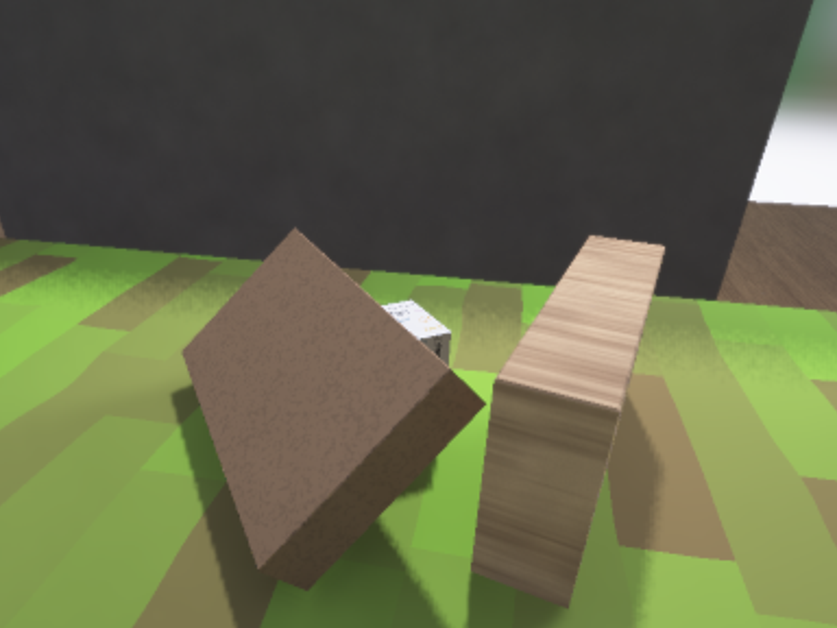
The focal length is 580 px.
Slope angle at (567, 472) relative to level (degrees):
90 degrees
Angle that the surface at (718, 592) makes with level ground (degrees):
0 degrees
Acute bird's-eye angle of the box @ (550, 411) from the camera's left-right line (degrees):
66 degrees
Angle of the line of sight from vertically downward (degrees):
65 degrees
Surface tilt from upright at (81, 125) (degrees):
0 degrees
